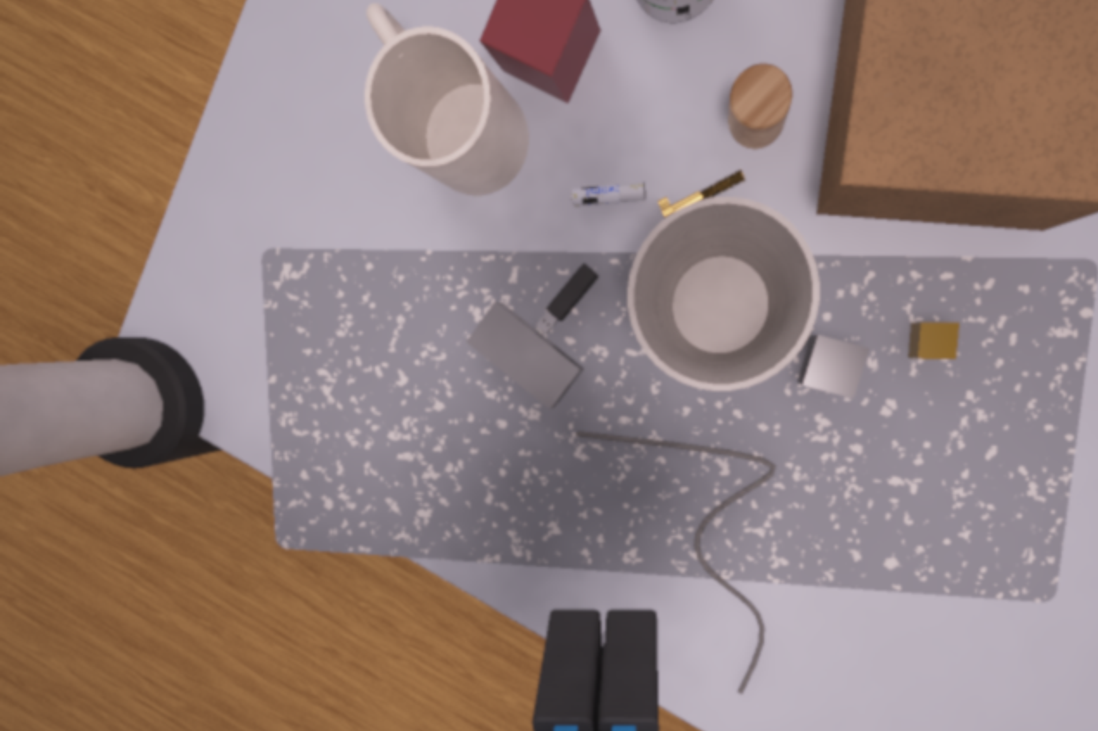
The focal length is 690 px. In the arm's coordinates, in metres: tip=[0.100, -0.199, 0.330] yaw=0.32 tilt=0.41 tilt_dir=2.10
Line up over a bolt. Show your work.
Bolt: pixel (702, 192)
Spot straight below the gripper: (679, 436)
Error right in the picture ≈ 0.015 m
Error up in the picture ≈ 0.147 m
Picture right, in the arm's axes = (cos(yaw), sin(yaw)) = (cos(0.32), sin(0.32)) = (0.949, 0.315)
Picture up, in the arm's axes = (-sin(yaw), cos(yaw)) = (-0.315, 0.949)
Move = error right · picture right + error up · picture up = 0.015 · (0.949, 0.315) + 0.147 · (-0.315, 0.949) = (-0.032, 0.144) m
Target = tip + move = (0.100, -0.199) + (-0.032, 0.144) = (0.068, -0.055) m
Length of the move = √((-0.032)² + 0.144²) = 0.148 m
Lined up to begin with (within 0.02 m)? 0.148 ≥ 0.02, so no
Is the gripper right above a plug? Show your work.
Plug: pixel (568, 298)
Spot straight below the gripper: (679, 436)
Error right in the picture ≈ -0.067 m
Error up in the picture ≈ 0.087 m
Picture right, in the arm's axes = (cos(yaw), sin(yaw)) = (cos(0.32), sin(0.32)) = (0.949, 0.315)
Picture up, in the arm's axes = (-sin(yaw), cos(yaw)) = (-0.315, 0.949)
Move = error right · picture right + error up · picture up = -0.067 · (0.949, 0.315) + 0.087 · (-0.315, 0.949) = (-0.091, 0.061) m
Target = tip + move = (0.100, -0.199) + (-0.091, 0.061) = (0.009, -0.138) m
Length of the move = √((-0.091)² + 0.061²) = 0.110 m
Lined up (within 0.02 m)? 0.110 ≥ 0.02, so no
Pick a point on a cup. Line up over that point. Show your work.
Cup: pixel (723, 292)
Spot straight below the gripper: (679, 436)
Error right in the picture ≈ 0.027 m
Error up in the picture ≈ 0.089 m
Picture right, in the arm's axes = (cos(yaw), sin(yaw)) = (cos(0.32), sin(0.32)) = (0.949, 0.315)
Picture up, in the arm's axes = (-sin(yaw), cos(yaw)) = (-0.315, 0.949)
Move = error right · picture right + error up · picture up = 0.027 · (0.949, 0.315) + 0.089 · (-0.315, 0.949) = (-0.002, 0.093) m
Target = tip + move = (0.100, -0.199) + (-0.002, 0.093) = (0.098, -0.106) m
Length of the move = √((-0.002)² + 0.093²) = 0.093 m
Lined up to begin with (within 0.02 m)? 0.093 ≥ 0.02, so no
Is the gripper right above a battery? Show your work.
Battery: pixel (607, 194)
Spot straight below the gripper: (679, 436)
Error right in the picture ≈ -0.042 m
Error up in the picture ≈ 0.148 m
Picture right, in the arm's axes = (cos(yaw), sin(yaw)) = (cos(0.32), sin(0.32)) = (0.949, 0.315)
Picture up, in the arm's axes = (-sin(yaw), cos(yaw)) = (-0.315, 0.949)
Move = error right · picture right + error up · picture up = -0.042 · (0.949, 0.315) + 0.148 · (-0.315, 0.949) = (-0.086, 0.127) m
Target = tip + move = (0.100, -0.199) + (-0.086, 0.127) = (0.014, -0.072) m
Length of the move = √((-0.086)² + 0.127²) = 0.153 m
Lined up (within 0.02 m)? 0.153 ≥ 0.02, so no
